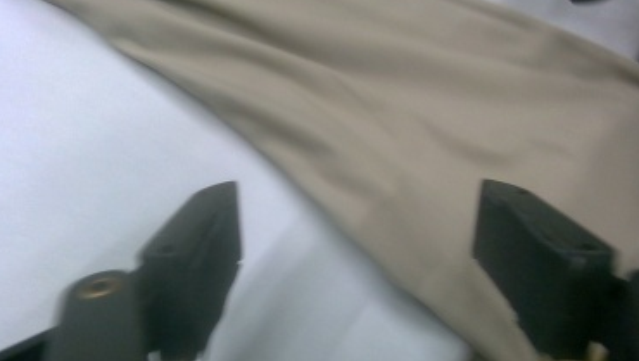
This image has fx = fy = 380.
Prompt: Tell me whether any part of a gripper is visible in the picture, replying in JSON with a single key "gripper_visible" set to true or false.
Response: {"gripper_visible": true}

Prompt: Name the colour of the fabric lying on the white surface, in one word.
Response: Beige

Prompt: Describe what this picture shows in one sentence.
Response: A close-up, slightly blurry view shows a tan piece of fabric with soft folds lying on a white surface, with two dark gripper fingers in the lower corners.

Prompt: How far apart, point to point, are pixel 453,235 and the cloth near 439,123, in centimetres?
Response: 5.8 cm.

